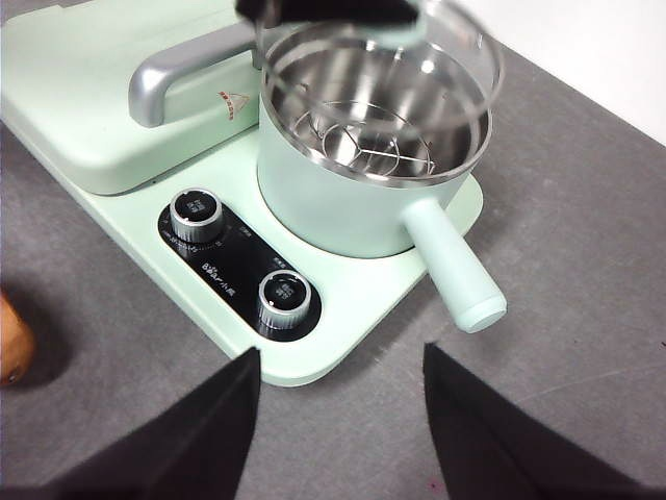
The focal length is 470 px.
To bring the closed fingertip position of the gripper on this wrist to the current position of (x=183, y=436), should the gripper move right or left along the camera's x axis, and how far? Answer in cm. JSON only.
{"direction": "left", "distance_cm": 2.7}

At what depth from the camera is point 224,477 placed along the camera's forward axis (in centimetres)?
9.5

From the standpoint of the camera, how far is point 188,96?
0.334m

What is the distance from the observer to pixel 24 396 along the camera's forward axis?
0.300 m

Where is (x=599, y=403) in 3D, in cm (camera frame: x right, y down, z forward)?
(20.6, 12.4, 37.7)

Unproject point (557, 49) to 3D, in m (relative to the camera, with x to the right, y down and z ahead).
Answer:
(0.284, -0.262, 0.622)

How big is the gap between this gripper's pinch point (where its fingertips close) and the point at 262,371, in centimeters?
17.4

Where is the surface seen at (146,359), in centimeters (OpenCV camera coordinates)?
(-13.5, 7.7, 32.7)

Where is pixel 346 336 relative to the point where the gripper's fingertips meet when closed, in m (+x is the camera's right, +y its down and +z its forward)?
(0.002, 0.028, 0.182)

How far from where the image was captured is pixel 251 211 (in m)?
0.348

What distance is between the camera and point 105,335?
1.085 feet

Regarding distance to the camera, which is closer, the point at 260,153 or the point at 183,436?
the point at 183,436

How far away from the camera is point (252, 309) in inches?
11.89

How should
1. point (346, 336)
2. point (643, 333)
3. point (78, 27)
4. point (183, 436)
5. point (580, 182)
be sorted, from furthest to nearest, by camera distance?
1. point (580, 182)
2. point (643, 333)
3. point (78, 27)
4. point (346, 336)
5. point (183, 436)

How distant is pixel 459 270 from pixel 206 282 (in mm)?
161

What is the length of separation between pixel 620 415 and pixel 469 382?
0.355 meters

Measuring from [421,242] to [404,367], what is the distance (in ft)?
0.388

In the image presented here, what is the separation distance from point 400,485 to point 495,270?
0.683 ft

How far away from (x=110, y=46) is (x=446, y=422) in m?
0.381

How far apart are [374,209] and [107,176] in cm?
17.8

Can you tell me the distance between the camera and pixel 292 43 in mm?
324

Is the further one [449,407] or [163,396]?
[163,396]

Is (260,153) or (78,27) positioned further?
(78,27)

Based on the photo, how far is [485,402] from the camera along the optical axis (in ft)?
0.293

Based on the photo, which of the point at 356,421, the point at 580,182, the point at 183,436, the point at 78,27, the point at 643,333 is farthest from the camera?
the point at 580,182

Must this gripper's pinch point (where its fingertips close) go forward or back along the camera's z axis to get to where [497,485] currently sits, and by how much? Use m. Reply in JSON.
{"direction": "back", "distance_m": 0.046}

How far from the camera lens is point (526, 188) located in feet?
1.647
